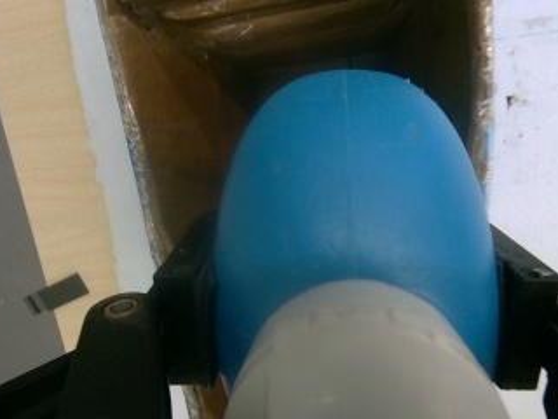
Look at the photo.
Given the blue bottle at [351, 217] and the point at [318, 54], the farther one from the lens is the point at [318, 54].
